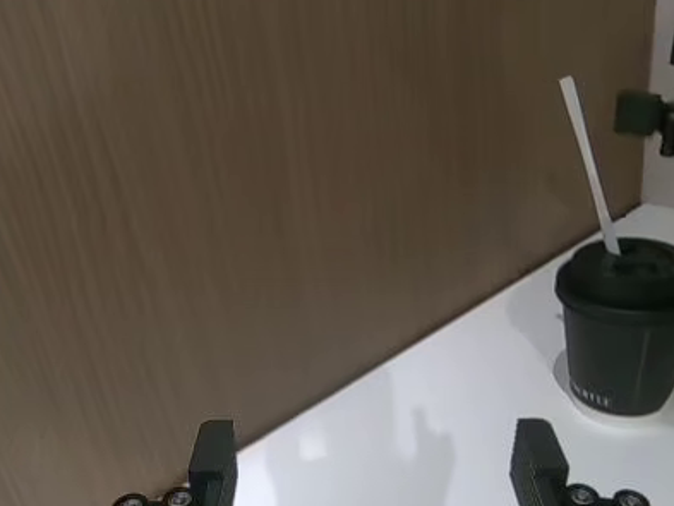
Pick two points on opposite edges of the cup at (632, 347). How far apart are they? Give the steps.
Physical size: about 11.1 cm
Endpoints: (632, 239), (632, 415)
Size in the image = 415 - 239 = 176 px
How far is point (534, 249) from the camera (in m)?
0.633
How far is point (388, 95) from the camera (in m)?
0.457
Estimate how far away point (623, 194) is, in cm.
71.8
